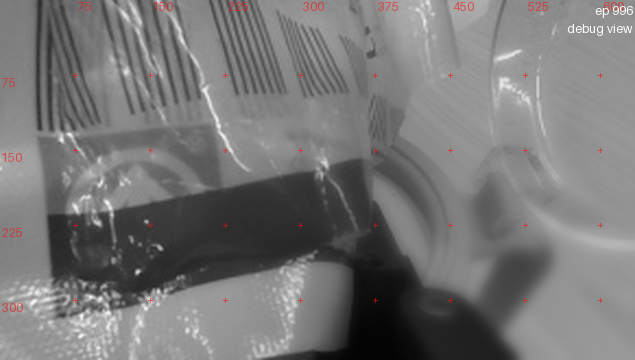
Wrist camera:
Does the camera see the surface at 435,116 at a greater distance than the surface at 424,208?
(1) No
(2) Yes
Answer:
2
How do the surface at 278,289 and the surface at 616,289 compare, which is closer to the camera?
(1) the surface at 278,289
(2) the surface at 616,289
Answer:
1
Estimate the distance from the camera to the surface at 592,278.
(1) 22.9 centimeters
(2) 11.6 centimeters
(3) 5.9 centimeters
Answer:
1
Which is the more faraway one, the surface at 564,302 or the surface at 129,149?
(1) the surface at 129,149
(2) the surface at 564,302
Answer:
2
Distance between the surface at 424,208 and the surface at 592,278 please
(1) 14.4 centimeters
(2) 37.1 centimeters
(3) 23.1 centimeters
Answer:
1
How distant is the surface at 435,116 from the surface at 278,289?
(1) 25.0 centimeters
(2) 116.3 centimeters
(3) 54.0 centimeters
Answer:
1
